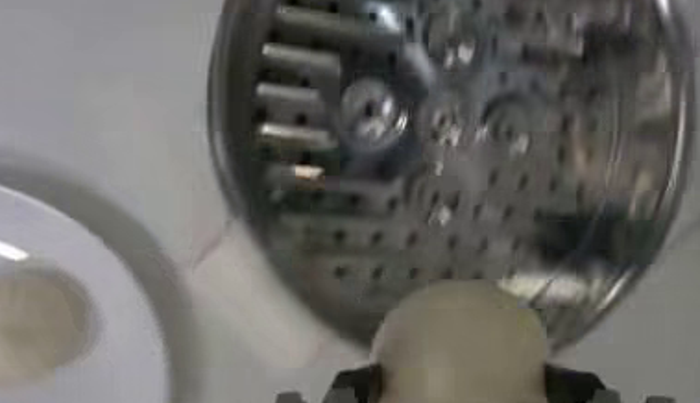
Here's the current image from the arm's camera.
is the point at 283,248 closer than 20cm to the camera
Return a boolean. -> false
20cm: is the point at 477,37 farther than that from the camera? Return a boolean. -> true
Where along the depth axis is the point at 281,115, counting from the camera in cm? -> 37.5cm.
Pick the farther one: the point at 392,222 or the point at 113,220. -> The point at 113,220 sits farther back.
